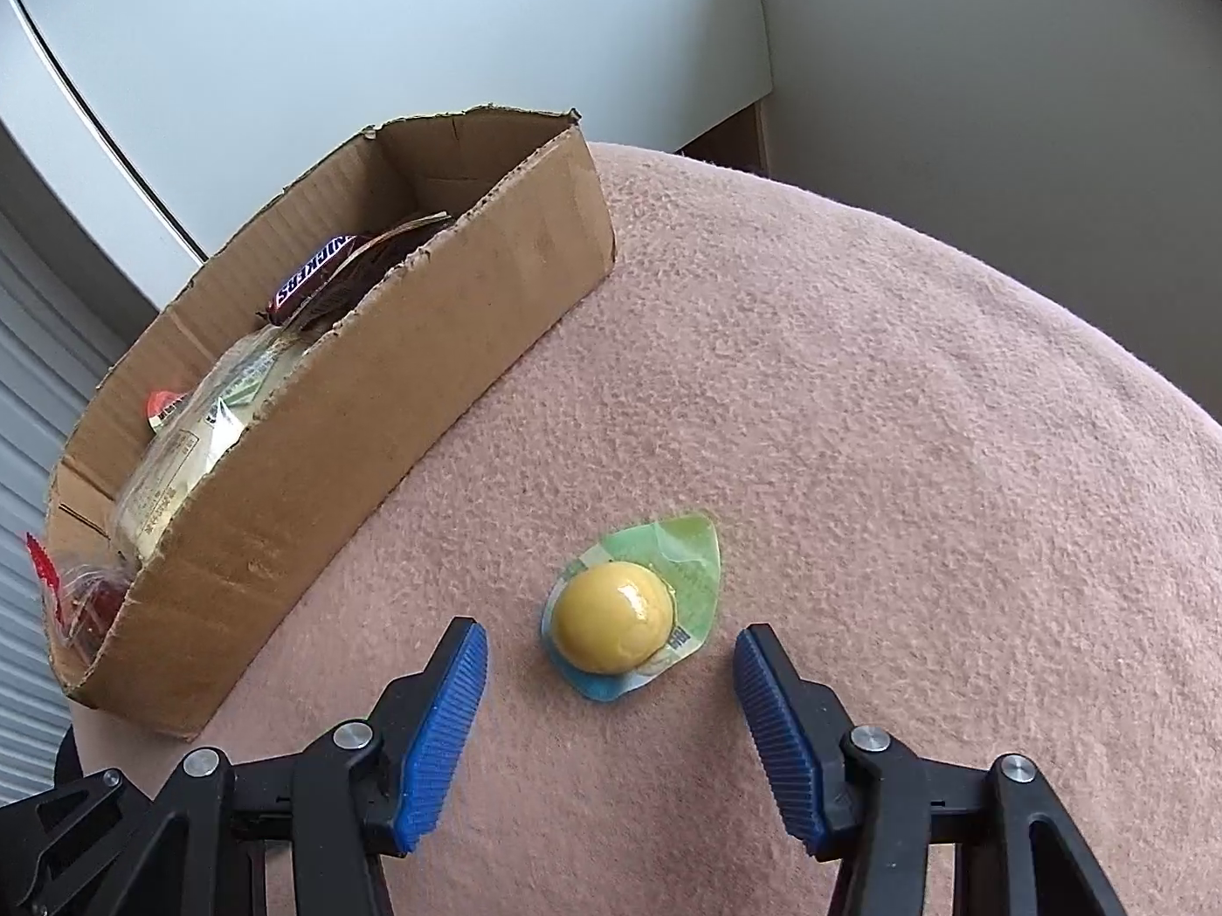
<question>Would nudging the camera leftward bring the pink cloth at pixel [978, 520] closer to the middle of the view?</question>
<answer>No</answer>
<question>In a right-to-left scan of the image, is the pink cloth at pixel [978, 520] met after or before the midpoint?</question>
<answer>Before</answer>
